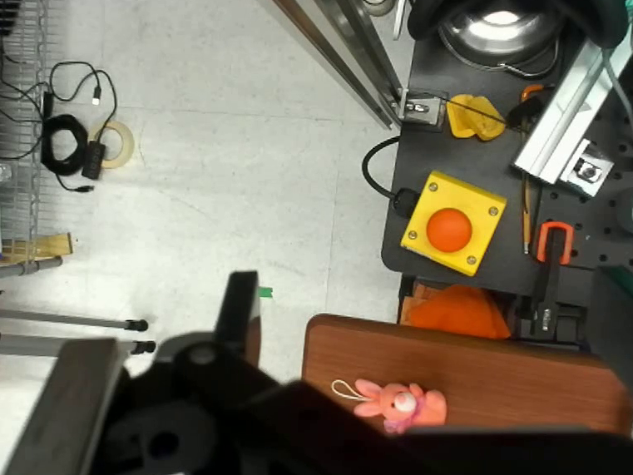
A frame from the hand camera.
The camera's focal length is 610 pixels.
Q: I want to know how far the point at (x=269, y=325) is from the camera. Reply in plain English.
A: Depth: 1.423 m.
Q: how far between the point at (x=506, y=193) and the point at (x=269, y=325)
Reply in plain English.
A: Close to 0.918 m.
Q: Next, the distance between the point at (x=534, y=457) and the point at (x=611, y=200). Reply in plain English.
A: My estimate is 0.533 m.
